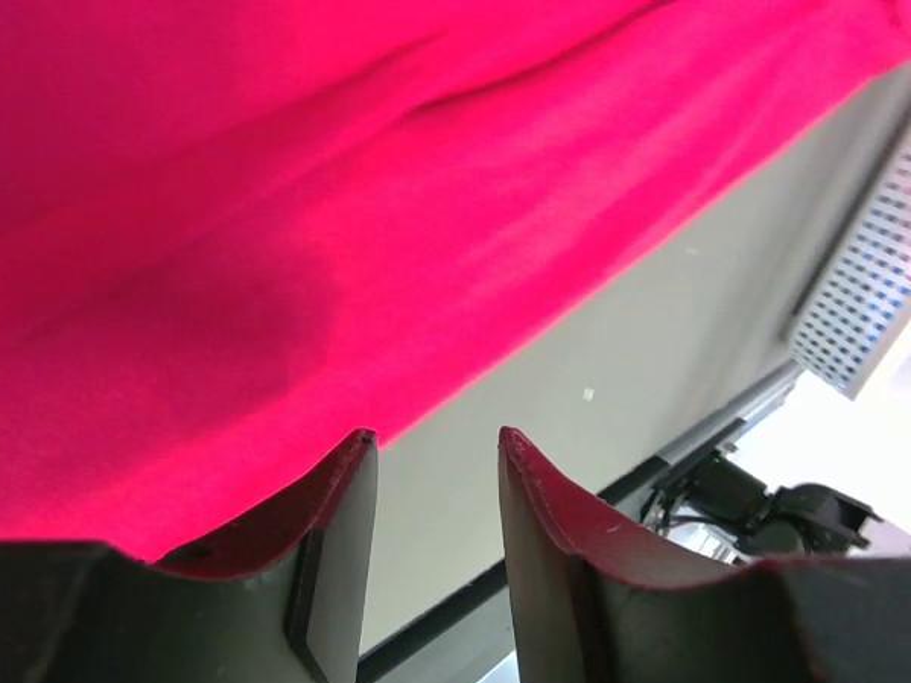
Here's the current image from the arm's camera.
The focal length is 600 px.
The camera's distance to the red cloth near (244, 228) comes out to one hundred twenty-two millimetres.
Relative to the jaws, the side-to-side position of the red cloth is forty millimetres to the left.
